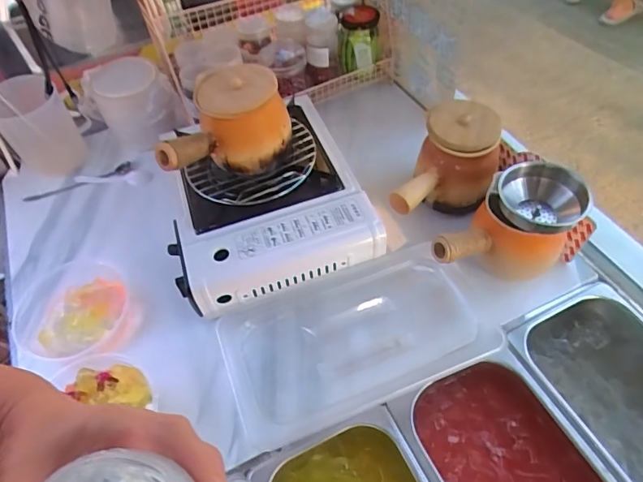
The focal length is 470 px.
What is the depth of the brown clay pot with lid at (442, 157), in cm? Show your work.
Endpoints: (457, 99), (404, 214)
Physical size: about 18.5 cm
Apparent size = sqrt((457 - 404)^2 + (214 - 99)^2) = 127 px
Distance from the camera = focal length * physical size / apparent size = 470 * 18.5 / 127 = 68.5 cm
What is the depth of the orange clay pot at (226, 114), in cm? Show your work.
Endpoints: (157, 145), (288, 145)
Physical size: about 16.8 cm
Apparent size = 288 - 157 = 131 px
Distance from the camera = focal length * physical size / apparent size = 470 * 16.8 / 131 = 60.3 cm
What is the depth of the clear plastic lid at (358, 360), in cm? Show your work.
Endpoints: (243, 432), (499, 334)
Physical size: about 34.2 cm
Apparent size = sqrt((499 - 243)^2 + (432 - 334)^2) = 274 px
Distance from the camera = focal length * physical size / apparent size = 470 * 34.2 / 274 = 58.7 cm
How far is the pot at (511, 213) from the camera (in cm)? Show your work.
Endpoints: (541, 161), (446, 263)
Physical size: about 17.9 cm
Apparent size = sqrt((541 - 446)^2 + (263 - 161)^2) = 139 px
Distance from the camera = focal length * physical size / apparent size = 470 * 17.9 / 139 = 60.5 cm
